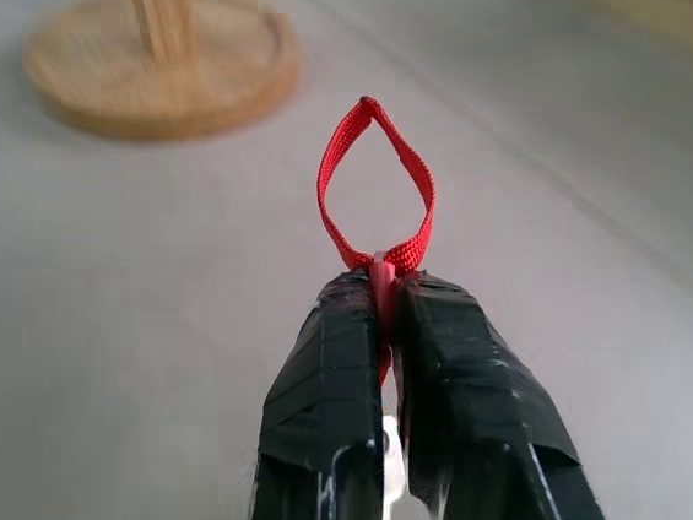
Judging by eye, the spot at pixel (60, 98) is 219 mm from the camera.
Judging by eye, the spot at pixel (515, 191) is 215 mm from the camera.
Judging by eye, the spot at pixel (74, 75) is 232 mm from the camera.
